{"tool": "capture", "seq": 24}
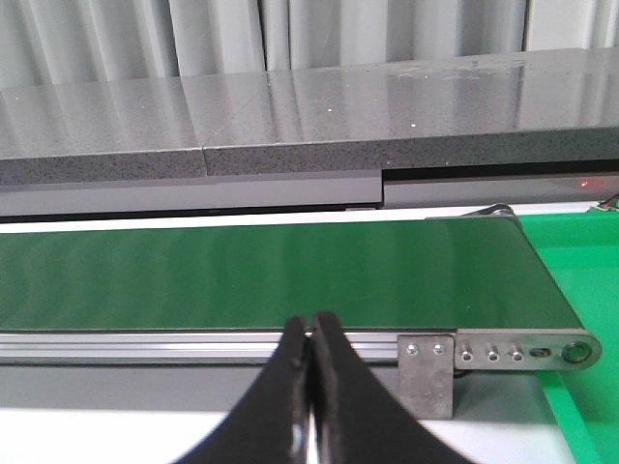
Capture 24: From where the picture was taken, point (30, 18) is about 125 centimeters away.
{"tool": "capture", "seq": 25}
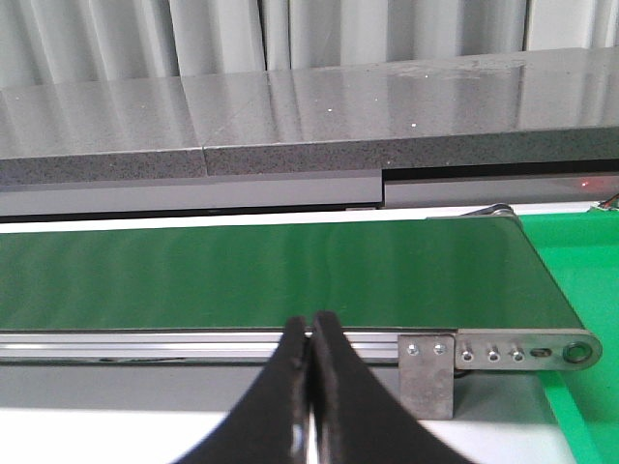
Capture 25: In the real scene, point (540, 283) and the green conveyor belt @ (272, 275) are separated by 19 centimeters, point to point.
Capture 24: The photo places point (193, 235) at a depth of 43 centimeters.
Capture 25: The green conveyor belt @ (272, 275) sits 36 centimeters from the camera.
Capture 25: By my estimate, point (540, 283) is 32 centimeters from the camera.
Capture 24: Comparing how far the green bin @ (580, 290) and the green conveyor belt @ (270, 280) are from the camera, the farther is the green bin.
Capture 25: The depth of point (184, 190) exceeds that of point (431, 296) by 32 centimeters.
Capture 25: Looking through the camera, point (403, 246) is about 39 centimeters away.
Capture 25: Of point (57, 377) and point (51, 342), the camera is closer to point (51, 342).
